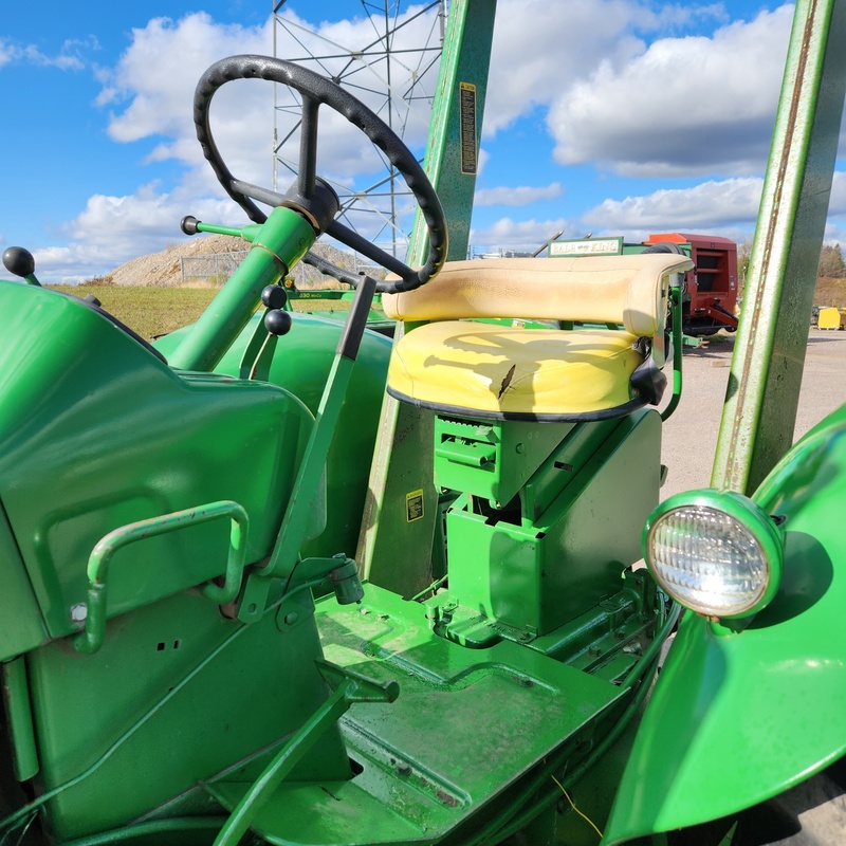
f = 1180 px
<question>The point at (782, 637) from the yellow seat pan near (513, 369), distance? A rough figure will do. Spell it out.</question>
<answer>Seventy-one centimetres.</answer>
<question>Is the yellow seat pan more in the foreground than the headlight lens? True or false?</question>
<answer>False.</answer>
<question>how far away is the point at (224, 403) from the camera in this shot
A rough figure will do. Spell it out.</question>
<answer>One hundred forty-four centimetres.</answer>
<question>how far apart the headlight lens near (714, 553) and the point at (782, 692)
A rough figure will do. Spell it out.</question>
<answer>Seventeen centimetres.</answer>
